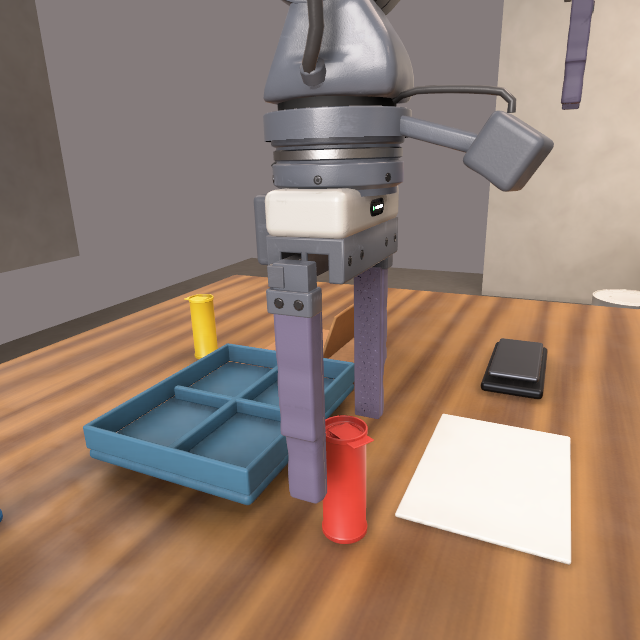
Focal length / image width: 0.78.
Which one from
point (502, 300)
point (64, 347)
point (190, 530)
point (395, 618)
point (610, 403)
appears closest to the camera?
point (395, 618)

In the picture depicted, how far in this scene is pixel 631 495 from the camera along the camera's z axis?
0.33 m

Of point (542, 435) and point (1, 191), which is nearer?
point (542, 435)

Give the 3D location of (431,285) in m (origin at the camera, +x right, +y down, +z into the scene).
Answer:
(0.910, -0.282, 4.124)

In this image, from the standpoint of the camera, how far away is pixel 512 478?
34.7cm

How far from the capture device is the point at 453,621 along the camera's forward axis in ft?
0.81

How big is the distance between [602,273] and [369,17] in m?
3.75

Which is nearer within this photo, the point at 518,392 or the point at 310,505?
the point at 310,505

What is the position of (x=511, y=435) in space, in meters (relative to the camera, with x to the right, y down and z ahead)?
(0.151, 0.091, 0.399)

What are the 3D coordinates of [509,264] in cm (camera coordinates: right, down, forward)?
(137.5, -40.3, 366.8)

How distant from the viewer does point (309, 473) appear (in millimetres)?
244

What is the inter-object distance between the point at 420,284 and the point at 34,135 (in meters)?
4.22

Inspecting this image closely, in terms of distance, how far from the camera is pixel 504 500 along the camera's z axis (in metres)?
0.33

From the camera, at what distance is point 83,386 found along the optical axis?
20.22 inches

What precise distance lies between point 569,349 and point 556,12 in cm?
340.3

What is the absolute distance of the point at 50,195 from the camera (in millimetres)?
5436

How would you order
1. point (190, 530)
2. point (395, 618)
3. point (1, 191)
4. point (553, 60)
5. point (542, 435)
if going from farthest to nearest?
point (1, 191) > point (553, 60) > point (542, 435) > point (190, 530) > point (395, 618)

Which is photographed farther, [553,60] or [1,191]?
[1,191]

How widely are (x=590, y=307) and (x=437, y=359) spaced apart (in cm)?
31.2

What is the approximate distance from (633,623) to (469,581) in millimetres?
76

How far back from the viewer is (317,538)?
30.2 centimetres

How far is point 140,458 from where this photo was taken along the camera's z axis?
0.34 meters

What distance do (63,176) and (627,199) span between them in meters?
5.38
